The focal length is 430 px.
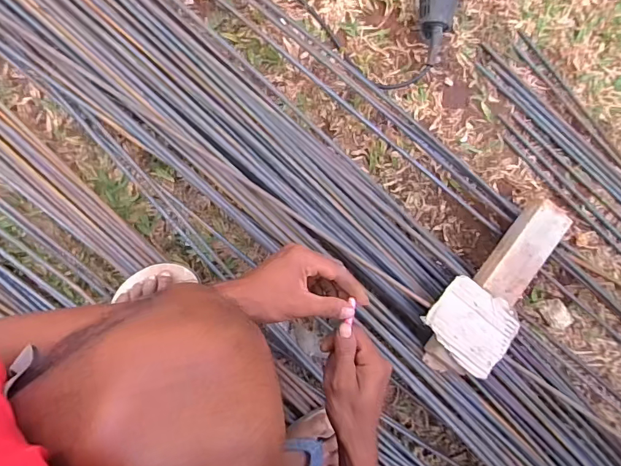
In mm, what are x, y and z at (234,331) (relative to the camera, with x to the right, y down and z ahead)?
(-38, 50, 216)

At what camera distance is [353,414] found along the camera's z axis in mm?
436

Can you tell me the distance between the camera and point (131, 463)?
0.563 feet

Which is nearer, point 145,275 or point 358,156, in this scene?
point 145,275

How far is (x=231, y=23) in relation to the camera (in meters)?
0.648

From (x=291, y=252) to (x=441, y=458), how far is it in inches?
21.15

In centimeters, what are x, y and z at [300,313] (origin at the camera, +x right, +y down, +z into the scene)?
(-1.0, 8.0, 43.0)

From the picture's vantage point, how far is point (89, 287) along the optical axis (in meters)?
0.661

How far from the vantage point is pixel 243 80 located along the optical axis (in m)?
0.607

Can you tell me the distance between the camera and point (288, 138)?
603mm

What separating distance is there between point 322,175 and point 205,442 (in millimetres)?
466

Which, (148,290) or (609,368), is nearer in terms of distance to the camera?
(148,290)

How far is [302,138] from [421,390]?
0.406m

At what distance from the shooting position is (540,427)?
26.82 inches

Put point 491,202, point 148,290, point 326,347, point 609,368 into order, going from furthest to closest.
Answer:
point 609,368
point 491,202
point 148,290
point 326,347

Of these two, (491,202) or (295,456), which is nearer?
(295,456)

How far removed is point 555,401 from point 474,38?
60.4 cm

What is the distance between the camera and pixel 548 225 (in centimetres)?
62.0

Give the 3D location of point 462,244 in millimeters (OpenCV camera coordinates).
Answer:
(246, 18, 694)

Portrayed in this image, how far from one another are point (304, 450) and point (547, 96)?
67.9 cm

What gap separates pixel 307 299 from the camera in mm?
438

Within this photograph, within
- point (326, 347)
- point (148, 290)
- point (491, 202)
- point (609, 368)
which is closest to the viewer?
point (326, 347)

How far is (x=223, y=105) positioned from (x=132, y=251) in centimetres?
24.5
